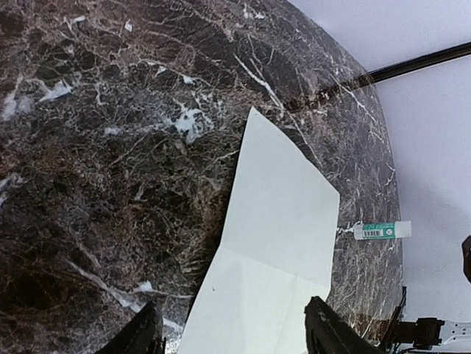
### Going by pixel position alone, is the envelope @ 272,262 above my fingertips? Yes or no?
Yes

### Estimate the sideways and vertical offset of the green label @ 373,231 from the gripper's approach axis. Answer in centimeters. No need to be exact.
21cm to the right; 11cm down

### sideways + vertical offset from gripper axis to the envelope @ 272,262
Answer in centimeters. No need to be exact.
3cm to the right; 7cm down

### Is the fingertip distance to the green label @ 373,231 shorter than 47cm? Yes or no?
Yes

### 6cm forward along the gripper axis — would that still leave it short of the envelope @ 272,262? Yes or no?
Yes

